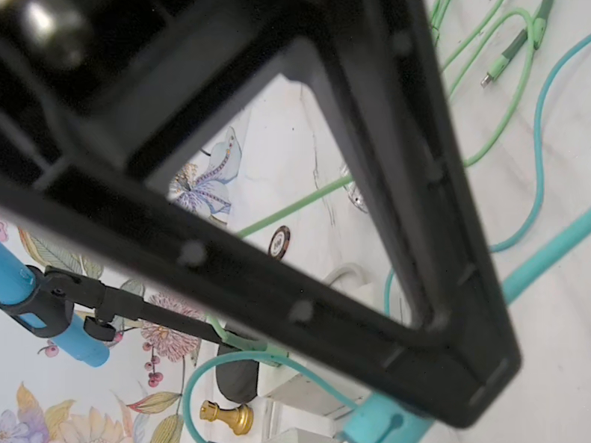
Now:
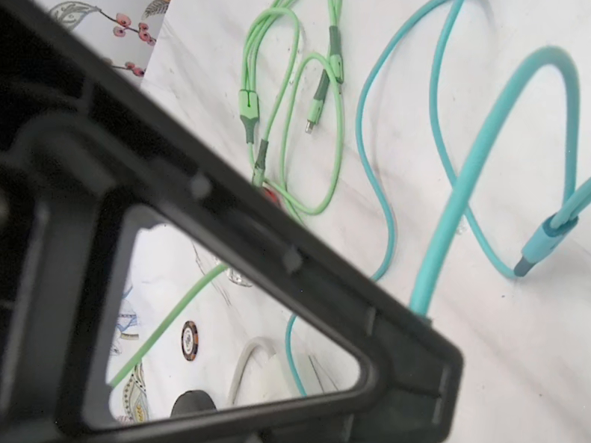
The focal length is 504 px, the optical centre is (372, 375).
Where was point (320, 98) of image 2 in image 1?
[509, 56]
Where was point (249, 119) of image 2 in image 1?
hidden
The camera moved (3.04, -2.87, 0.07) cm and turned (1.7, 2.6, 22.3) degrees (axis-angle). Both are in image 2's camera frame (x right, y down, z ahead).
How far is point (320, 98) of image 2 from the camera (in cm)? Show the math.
Match in image 1: (509, 56)
Lens distortion: small, but non-square pixels can throw off triangulation
Estimated depth ≈ 34.1 cm
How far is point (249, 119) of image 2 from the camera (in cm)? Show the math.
Match in image 1: hidden, so can't triangulate
Estimated depth ≈ 41.5 cm
